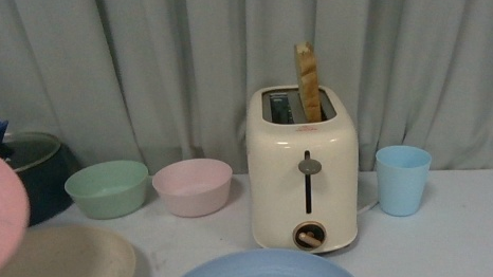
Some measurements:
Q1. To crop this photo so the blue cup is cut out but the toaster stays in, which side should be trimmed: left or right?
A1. Right

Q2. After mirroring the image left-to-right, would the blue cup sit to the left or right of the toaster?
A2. Left

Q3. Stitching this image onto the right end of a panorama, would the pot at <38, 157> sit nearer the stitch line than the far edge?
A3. Yes

